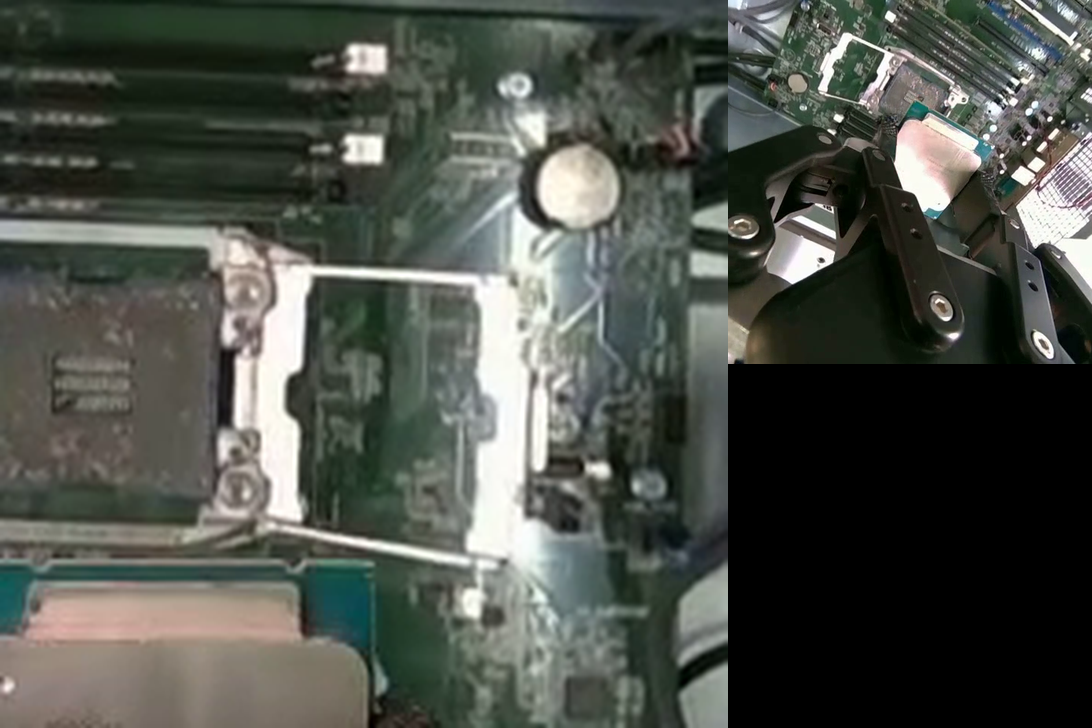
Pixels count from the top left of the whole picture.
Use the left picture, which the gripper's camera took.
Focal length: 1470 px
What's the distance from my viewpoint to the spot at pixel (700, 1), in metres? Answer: 0.340
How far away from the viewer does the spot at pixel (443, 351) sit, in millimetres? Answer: 362
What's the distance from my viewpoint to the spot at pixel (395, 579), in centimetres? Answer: 36.5
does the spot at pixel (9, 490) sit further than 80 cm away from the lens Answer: No
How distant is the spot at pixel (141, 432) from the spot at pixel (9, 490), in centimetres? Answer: 3.4
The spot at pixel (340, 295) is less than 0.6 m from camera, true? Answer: Yes
